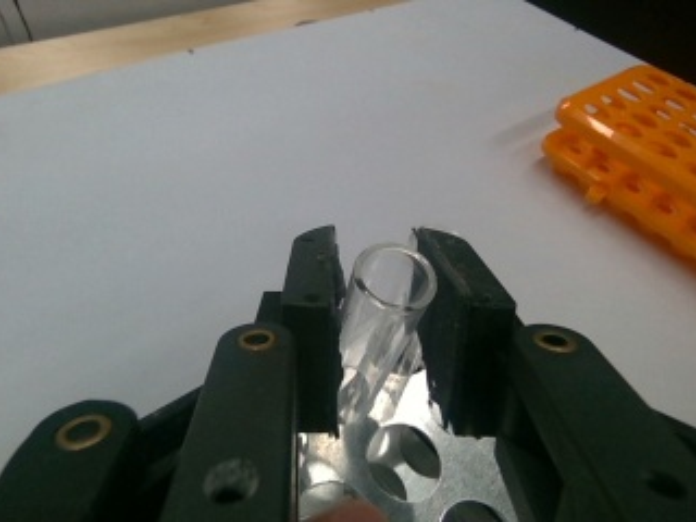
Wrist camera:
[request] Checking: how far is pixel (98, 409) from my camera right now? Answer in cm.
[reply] roughly 5.9 cm
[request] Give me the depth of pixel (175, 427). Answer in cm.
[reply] roughly 6.5 cm
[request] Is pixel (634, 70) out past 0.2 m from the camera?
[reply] yep
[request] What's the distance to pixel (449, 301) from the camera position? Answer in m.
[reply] roughly 0.082 m
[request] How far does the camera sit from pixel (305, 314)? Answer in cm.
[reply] roughly 7.7 cm
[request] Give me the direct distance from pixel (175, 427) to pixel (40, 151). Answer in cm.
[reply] roughly 27.4 cm
